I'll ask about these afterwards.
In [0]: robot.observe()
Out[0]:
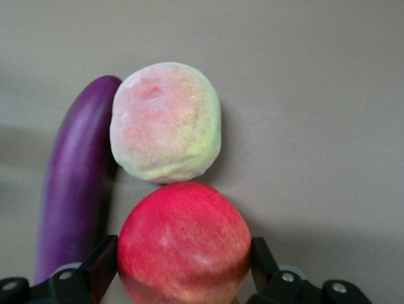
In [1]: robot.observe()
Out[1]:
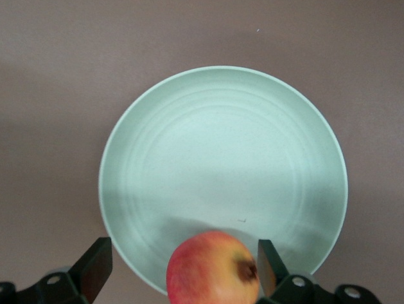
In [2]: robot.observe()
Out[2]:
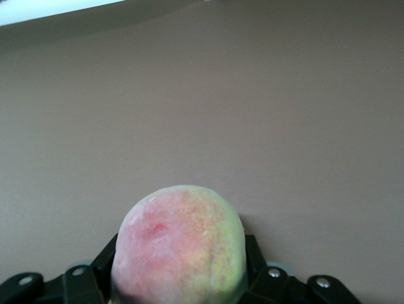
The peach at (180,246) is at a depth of 11.4 centimetres.
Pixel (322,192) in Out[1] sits 23.0 centimetres from the camera.
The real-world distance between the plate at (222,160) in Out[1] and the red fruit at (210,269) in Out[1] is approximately 10.0 centimetres.
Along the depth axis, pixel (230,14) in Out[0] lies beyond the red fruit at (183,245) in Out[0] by 9.1 centimetres.
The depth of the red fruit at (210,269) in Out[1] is 18.6 centimetres.
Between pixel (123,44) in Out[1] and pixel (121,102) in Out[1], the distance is 5.8 centimetres.
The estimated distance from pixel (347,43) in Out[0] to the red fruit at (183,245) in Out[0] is 19.5 centimetres.
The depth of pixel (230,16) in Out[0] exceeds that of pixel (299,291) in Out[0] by 11.5 centimetres.
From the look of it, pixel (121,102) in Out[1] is 25.7 centimetres from the camera.
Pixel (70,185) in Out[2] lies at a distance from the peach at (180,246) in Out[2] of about 18.4 centimetres.
